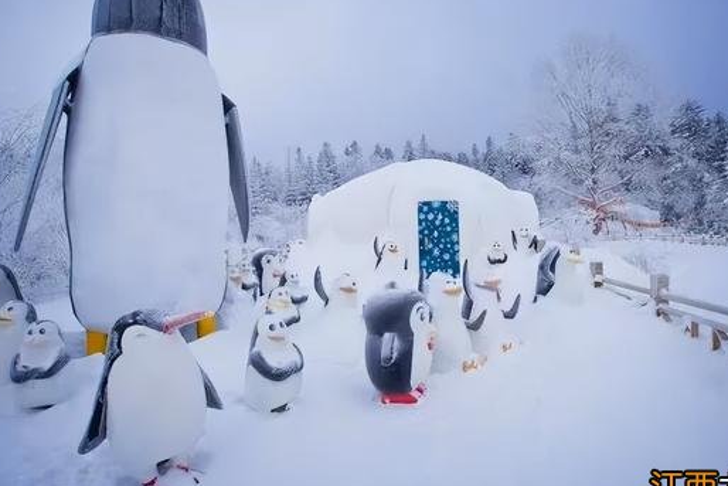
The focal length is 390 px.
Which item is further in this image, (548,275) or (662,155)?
(662,155)

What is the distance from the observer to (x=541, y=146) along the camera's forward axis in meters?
15.0

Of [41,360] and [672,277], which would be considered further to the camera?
[672,277]

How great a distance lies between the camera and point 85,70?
11.4ft

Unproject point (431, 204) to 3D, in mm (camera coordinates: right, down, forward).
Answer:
(1551, -870, 8796)

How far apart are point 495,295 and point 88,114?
172 inches

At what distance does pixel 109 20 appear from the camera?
3.51m

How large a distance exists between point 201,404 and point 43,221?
863 centimetres

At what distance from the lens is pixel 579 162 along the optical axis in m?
14.5

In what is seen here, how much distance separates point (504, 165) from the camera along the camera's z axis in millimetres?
24495

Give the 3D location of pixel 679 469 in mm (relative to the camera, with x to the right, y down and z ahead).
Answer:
(1865, 1336, 2267)

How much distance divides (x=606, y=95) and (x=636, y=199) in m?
5.18

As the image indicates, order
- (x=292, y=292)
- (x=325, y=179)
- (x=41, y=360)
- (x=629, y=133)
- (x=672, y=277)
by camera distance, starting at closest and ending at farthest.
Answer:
(x=41, y=360) → (x=292, y=292) → (x=672, y=277) → (x=629, y=133) → (x=325, y=179)

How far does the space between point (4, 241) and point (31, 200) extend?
5.23 metres

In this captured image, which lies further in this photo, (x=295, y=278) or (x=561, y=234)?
(x=561, y=234)

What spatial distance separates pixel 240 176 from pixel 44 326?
7.31 feet

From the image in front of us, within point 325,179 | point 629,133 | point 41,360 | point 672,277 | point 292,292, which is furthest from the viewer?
point 325,179

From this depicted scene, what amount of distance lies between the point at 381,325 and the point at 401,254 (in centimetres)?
409

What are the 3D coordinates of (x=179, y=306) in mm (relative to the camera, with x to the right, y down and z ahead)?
(-1639, 566, 3637)

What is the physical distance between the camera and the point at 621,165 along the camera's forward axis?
47.2ft

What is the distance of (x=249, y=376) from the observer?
3097 millimetres

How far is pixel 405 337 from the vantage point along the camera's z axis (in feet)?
10.7

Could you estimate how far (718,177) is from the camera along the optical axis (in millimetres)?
14622
